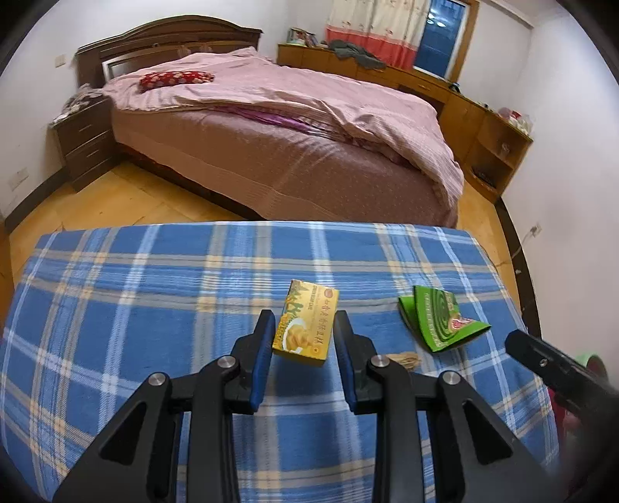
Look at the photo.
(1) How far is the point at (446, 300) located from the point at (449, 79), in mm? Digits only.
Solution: 3425
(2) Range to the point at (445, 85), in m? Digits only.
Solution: 2.001
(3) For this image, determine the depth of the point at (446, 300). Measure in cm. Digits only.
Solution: 17.6
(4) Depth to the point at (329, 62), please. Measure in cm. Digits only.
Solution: 225.8
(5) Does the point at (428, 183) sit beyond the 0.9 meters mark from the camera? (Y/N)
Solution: N
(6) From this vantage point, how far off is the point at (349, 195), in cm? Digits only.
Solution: 68.0
